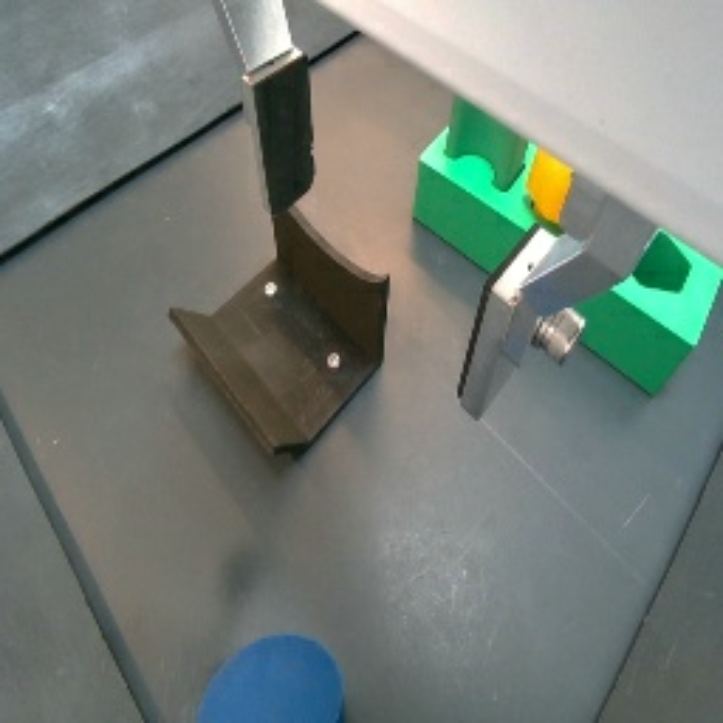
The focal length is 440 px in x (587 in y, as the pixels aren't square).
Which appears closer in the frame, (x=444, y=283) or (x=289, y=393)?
(x=289, y=393)

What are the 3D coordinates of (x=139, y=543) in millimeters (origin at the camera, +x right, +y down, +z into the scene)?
(-139, 89, 285)

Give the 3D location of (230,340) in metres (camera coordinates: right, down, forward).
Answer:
(-0.096, -0.012, 0.345)

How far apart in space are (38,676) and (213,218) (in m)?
0.295

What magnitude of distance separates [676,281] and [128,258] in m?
0.455

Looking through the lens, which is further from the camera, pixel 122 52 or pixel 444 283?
pixel 122 52

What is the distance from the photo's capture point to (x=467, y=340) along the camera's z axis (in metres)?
0.355

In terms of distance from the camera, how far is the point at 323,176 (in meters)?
0.441

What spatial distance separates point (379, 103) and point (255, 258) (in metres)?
0.217

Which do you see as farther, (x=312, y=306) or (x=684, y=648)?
(x=312, y=306)

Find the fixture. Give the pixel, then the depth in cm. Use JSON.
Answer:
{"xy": [286, 345], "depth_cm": 34.3}

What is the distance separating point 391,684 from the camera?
25.1 cm

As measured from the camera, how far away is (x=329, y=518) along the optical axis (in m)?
0.293

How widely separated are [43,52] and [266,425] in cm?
35.1

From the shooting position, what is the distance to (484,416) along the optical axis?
1.066 feet

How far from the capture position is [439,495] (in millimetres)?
299

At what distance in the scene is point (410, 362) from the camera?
1.136 feet

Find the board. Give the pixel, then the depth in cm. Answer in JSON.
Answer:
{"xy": [659, 329], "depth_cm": 30.5}

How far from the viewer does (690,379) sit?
340 millimetres
